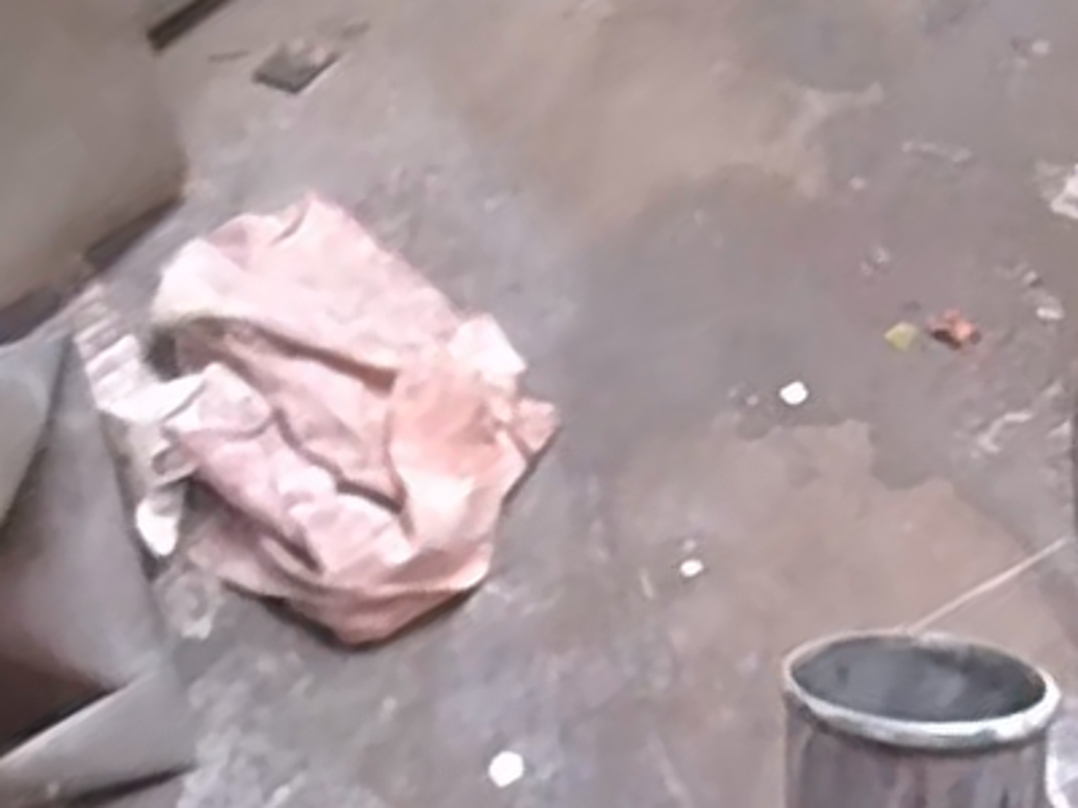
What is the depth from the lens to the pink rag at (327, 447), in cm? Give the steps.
Edges: (339, 206), (339, 642)
Actual size across the line of sight ≈ 24.1 cm
Size in pixels = 642 - 206 = 436 px
Focal length ≈ 1660 px
Depth = focal length * actual size / size in pixels = 1660 * 24.1 / 436 = 91.8 cm
